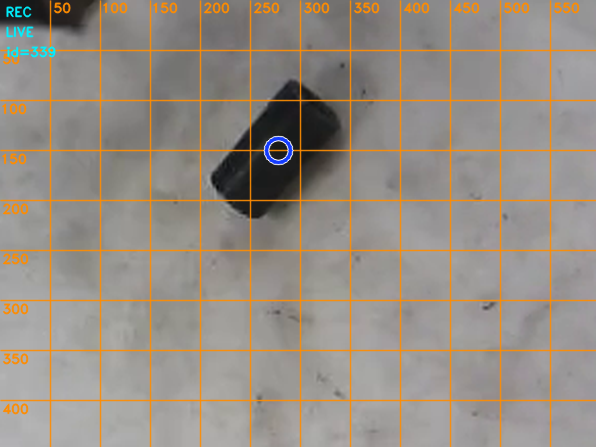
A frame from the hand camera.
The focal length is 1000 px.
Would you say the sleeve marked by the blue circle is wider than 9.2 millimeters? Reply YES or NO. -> YES
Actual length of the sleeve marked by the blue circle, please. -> approximately 36 millimeters
